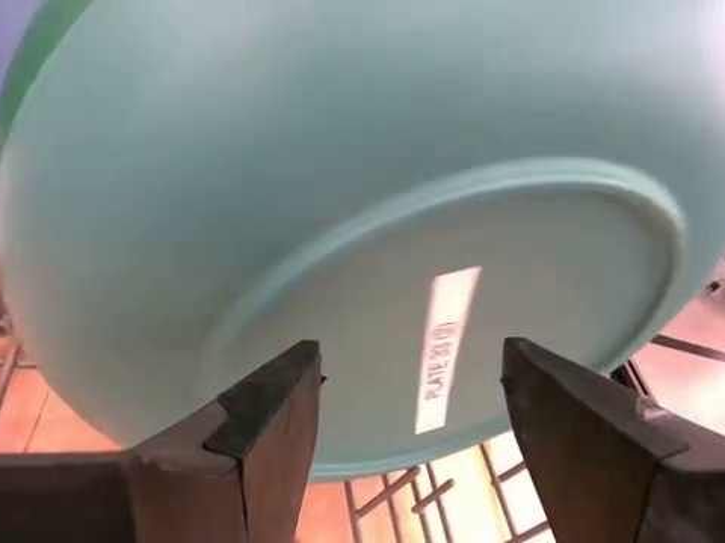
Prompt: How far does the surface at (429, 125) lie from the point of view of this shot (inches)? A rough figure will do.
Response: 4 in

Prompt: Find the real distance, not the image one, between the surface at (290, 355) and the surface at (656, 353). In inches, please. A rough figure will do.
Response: 99 in

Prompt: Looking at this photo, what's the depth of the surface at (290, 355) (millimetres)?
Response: 94 mm

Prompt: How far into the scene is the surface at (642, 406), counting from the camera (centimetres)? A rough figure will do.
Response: 7 cm

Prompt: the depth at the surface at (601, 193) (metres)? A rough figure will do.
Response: 0.11 m

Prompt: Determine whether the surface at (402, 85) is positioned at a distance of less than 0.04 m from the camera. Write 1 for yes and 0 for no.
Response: 0

